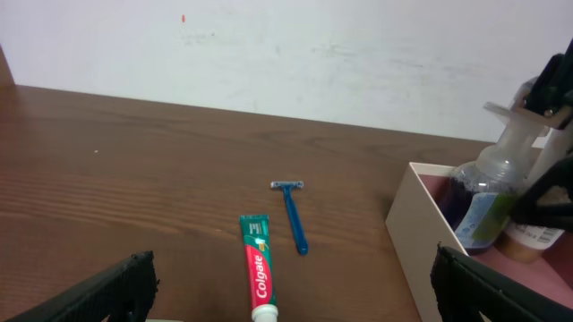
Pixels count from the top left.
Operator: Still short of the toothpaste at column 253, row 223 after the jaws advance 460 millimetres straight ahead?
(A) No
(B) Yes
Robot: A
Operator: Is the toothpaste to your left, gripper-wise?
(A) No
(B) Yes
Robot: B
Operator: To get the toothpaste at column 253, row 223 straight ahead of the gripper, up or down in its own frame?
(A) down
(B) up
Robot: A
